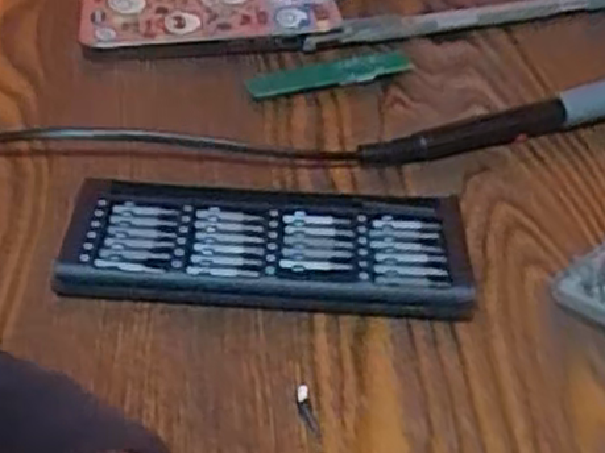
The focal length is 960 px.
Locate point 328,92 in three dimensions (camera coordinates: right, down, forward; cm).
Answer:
(1.3, -6.7, 47.8)

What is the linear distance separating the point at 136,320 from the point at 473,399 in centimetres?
12.3

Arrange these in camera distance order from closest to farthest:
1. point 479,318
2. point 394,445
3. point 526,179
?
point 394,445 → point 479,318 → point 526,179

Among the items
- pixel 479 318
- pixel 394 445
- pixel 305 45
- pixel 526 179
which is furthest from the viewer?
pixel 305 45

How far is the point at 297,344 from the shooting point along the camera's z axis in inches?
13.66

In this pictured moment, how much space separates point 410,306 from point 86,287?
0.121 metres

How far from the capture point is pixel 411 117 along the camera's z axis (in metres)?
0.474

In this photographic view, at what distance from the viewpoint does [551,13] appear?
0.539 metres

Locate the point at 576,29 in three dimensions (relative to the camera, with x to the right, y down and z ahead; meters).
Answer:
(0.151, -0.109, 0.542)

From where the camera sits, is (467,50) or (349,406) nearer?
(349,406)

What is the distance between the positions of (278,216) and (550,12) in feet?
0.805

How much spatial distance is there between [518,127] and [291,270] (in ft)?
0.477

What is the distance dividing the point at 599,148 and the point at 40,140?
257 mm

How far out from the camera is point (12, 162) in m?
0.439

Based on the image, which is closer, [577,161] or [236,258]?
[236,258]

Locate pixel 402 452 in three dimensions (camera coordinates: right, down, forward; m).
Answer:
(0.031, 0.071, 0.315)

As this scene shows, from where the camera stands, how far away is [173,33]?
0.507 metres

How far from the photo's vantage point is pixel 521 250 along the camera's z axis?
15.41 inches

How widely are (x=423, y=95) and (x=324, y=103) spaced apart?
4.9cm

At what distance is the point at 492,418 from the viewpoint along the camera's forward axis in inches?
12.81

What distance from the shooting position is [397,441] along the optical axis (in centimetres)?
31.8

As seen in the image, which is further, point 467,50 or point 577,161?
point 467,50

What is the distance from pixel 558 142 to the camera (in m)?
0.450
